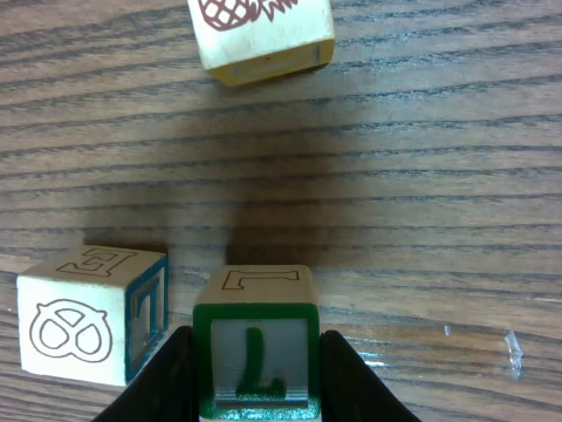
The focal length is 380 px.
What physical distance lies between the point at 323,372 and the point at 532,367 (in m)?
0.083

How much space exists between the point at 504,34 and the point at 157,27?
0.098 meters

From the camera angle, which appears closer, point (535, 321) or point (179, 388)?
point (179, 388)

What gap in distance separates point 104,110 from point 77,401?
0.106 meters

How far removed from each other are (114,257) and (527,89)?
129 millimetres

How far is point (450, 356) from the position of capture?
0.403ft

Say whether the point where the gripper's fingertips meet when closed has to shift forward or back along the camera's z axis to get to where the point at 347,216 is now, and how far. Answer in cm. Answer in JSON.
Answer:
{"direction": "forward", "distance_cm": 2.2}

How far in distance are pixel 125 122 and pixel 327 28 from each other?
2.74 inches

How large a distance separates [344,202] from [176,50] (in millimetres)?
68

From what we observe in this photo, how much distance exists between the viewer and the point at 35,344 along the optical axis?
0.100m

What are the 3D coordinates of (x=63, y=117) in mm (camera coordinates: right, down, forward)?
(-69, -30, 118)

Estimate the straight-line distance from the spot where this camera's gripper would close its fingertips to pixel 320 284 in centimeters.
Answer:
3.3

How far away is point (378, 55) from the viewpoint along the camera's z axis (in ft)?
0.352

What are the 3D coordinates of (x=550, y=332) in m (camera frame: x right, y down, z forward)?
(0.083, 0.037, 0.119)

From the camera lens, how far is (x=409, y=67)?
4.23 inches

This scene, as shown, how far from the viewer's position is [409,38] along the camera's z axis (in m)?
0.106

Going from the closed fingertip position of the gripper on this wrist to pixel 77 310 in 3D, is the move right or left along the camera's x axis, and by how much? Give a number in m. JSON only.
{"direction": "left", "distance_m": 0.050}

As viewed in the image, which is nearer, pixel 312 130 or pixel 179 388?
pixel 179 388

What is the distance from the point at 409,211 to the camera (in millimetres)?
115

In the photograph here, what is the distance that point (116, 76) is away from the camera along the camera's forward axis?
0.114 meters

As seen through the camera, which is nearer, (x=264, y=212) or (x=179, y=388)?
(x=179, y=388)

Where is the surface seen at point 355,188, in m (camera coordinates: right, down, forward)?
(0.022, -0.007, 0.115)

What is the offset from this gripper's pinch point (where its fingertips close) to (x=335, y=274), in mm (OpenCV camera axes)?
(20, -14, 26)

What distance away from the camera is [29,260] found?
0.422ft

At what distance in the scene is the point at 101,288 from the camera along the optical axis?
9.6 cm
